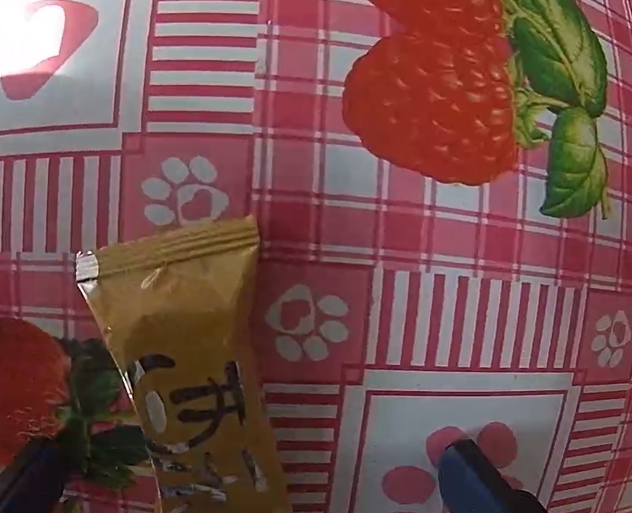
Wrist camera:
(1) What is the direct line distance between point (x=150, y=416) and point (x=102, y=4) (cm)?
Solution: 12.0 centimeters.
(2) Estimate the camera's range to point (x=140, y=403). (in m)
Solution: 0.100 meters.
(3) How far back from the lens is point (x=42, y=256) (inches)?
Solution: 4.4 inches.
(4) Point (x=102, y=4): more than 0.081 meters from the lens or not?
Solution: Yes.
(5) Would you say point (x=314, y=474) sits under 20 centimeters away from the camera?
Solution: Yes.
